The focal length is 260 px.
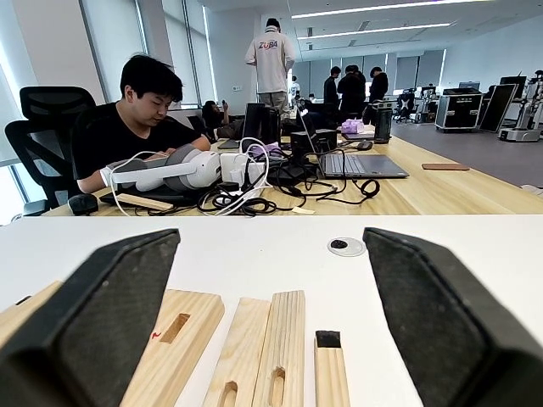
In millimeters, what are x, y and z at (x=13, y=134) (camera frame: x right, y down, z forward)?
(-1165, -388, 1151)

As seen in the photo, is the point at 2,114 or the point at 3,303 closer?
the point at 3,303

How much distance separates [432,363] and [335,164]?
891 millimetres

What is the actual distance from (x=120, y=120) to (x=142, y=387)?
0.974 metres

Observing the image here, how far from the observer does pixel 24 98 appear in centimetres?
114.6

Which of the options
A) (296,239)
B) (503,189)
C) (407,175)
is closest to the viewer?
(296,239)

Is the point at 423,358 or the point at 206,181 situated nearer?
the point at 423,358

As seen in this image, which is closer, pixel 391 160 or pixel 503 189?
pixel 503 189

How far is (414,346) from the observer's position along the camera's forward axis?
2.74 inches

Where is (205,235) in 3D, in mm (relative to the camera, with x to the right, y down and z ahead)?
(-121, 29, 479)

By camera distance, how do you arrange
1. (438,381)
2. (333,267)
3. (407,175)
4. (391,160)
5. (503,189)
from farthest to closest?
(391,160) → (407,175) → (503,189) → (333,267) → (438,381)

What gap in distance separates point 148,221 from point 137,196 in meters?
0.137

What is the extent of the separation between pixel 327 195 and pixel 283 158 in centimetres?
30.6

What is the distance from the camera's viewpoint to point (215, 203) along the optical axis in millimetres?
581

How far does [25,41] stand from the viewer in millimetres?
1205

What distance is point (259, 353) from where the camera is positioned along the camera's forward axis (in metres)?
0.222

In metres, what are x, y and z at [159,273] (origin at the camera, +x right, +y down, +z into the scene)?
(-0.037, 0.018, 0.084)

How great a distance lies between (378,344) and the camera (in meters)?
0.248

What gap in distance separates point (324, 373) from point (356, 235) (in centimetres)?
27.8

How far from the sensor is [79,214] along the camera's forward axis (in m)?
0.632

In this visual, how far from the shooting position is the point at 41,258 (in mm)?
437

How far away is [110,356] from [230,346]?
0.610ft

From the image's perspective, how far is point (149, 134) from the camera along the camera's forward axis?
3.273ft
